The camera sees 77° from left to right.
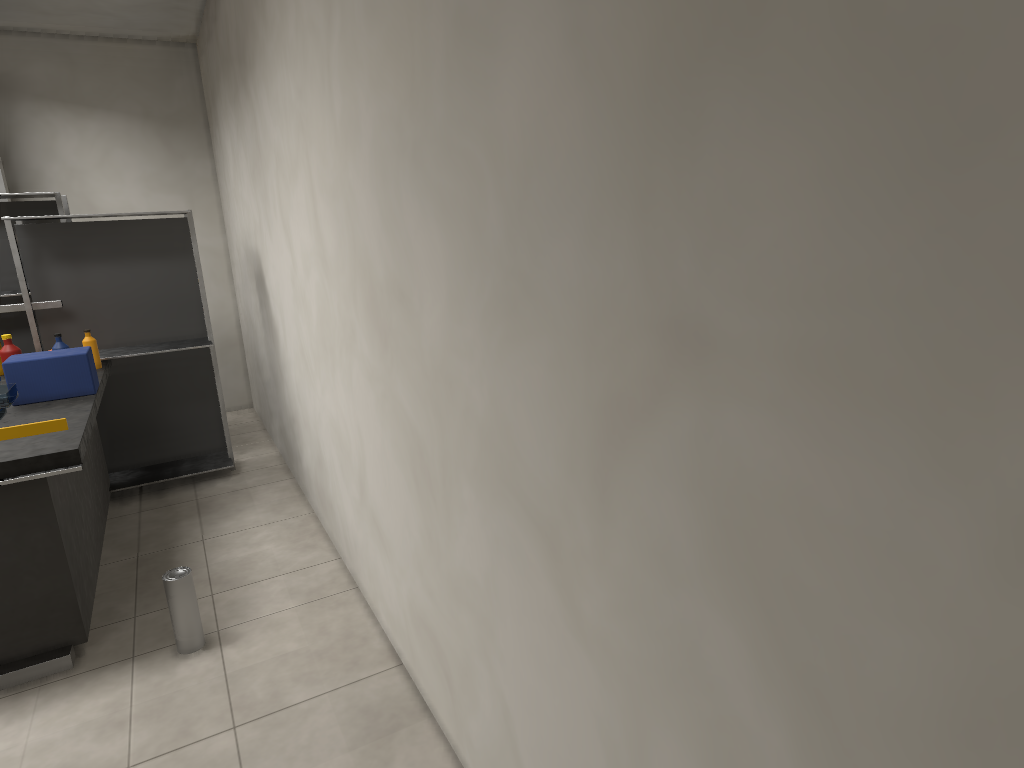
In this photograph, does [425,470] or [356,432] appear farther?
[356,432]

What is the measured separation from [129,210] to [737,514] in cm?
563.3

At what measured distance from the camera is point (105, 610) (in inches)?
110.12

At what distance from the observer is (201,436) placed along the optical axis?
4365 mm

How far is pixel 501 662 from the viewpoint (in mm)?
1501

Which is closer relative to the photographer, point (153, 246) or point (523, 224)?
point (523, 224)

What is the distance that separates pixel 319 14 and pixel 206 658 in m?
2.30

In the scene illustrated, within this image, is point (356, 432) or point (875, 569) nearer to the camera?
point (875, 569)

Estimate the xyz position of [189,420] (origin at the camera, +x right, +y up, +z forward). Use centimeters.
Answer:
(-216.0, -24.5, 430.9)

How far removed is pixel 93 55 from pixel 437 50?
4923 mm

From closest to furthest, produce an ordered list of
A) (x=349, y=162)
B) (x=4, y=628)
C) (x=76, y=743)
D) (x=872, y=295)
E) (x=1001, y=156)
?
(x=1001, y=156) → (x=872, y=295) → (x=349, y=162) → (x=76, y=743) → (x=4, y=628)

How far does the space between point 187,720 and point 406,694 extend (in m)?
0.72

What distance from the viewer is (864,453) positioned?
60.3cm

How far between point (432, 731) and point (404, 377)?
3.786 feet

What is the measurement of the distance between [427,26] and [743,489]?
3.577 ft

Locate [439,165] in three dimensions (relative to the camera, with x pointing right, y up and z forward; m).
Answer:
(-0.152, 0.458, 1.348)

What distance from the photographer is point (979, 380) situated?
0.51 meters

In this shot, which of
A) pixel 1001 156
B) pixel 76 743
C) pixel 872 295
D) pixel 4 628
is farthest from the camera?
pixel 4 628

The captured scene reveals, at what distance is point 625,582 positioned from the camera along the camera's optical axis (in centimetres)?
99.1

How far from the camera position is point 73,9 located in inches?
164.32

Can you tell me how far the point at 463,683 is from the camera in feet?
5.83

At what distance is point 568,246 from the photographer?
0.98m

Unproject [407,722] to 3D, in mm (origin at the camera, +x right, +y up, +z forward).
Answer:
(-340, -1100, 2090)
